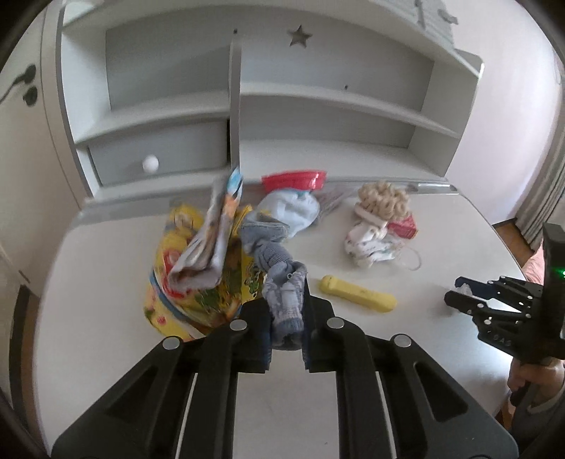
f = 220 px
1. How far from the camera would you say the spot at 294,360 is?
Around 0.149m.
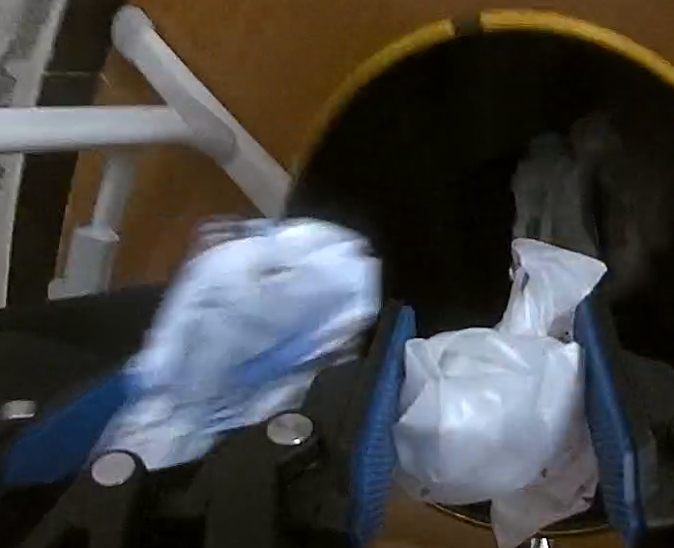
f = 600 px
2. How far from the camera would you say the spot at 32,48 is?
Around 0.742m.
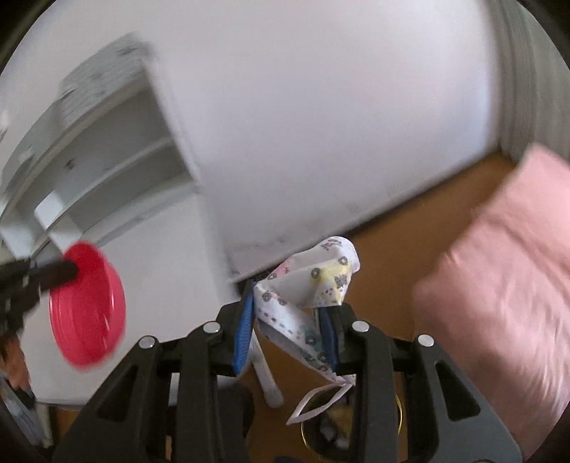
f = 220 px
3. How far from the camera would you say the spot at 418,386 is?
Around 0.047m.
